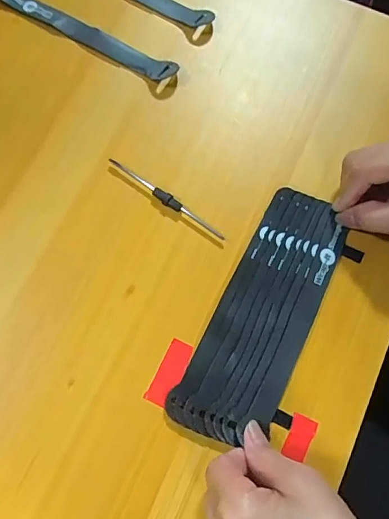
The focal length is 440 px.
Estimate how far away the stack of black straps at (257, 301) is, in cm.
33.4
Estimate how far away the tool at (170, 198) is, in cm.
35.3
